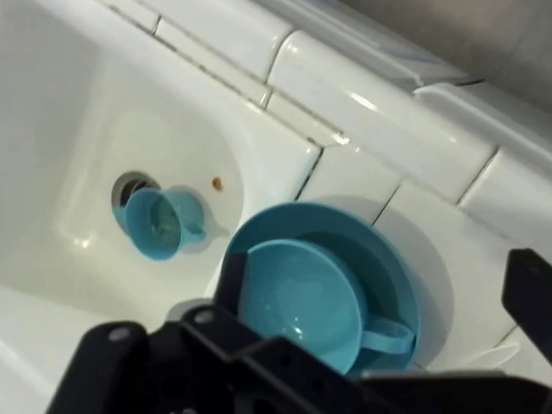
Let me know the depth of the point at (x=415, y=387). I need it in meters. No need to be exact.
roughly 0.09 m

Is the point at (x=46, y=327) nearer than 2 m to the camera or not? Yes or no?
yes

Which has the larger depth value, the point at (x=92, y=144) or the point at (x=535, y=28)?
the point at (x=535, y=28)

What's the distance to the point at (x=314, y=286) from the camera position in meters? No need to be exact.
roughly 0.32 m

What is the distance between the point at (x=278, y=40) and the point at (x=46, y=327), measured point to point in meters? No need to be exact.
roughly 0.53 m

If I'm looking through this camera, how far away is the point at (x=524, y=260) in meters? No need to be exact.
roughly 0.15 m

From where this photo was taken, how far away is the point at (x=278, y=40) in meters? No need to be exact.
roughly 0.33 m

